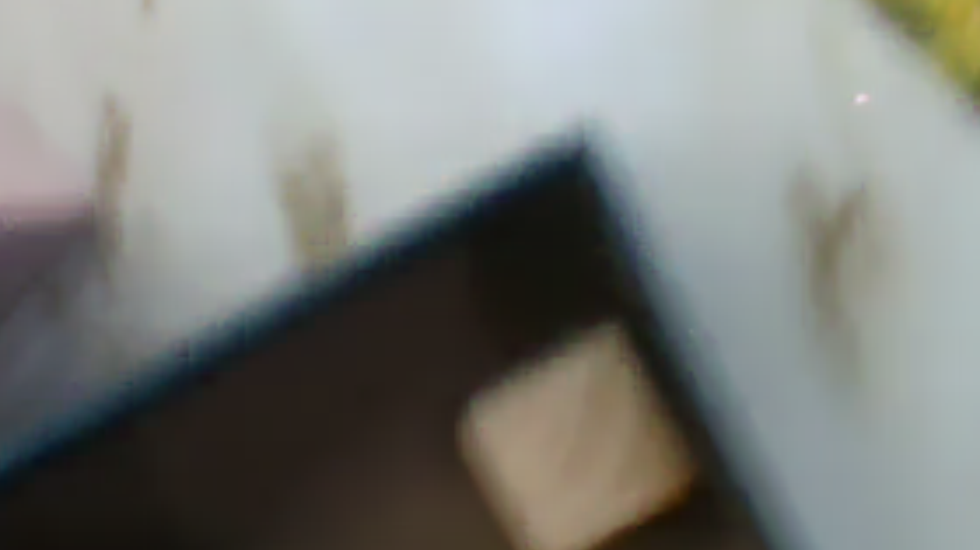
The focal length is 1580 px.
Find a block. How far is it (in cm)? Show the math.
Location: (575, 453)
Edge pixels: (527, 365), (619, 529)
Span in the image = √((619 − 527)² + (529 − 365)²) = 188 px
Actual span ≈ 3.3 cm
Depth = focal length × actual span ÷ span in the image = 1580 × 3.3 ÷ 188 = 27.7 cm
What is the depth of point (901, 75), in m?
0.295
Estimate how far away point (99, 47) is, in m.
0.306
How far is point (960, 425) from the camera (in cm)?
30.2
